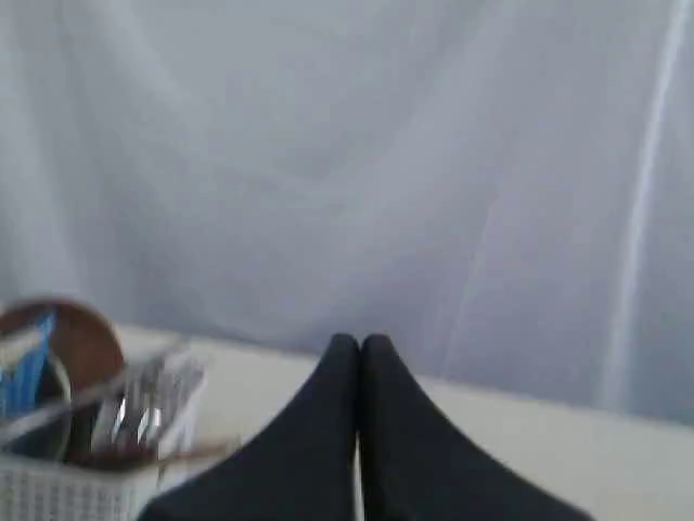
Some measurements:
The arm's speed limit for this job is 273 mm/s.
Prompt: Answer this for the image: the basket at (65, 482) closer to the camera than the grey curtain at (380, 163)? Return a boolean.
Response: True

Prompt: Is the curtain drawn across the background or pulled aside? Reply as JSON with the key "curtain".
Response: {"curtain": "drawn across"}

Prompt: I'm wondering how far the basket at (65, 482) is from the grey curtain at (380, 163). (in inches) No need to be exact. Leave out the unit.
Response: 16

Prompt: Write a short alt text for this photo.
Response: Dish rack beside a pale curtain

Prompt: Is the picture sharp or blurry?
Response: Blurry

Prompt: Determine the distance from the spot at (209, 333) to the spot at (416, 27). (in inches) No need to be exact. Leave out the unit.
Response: 17

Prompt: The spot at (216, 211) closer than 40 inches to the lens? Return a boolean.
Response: True

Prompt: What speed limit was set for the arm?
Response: 273 mm/s

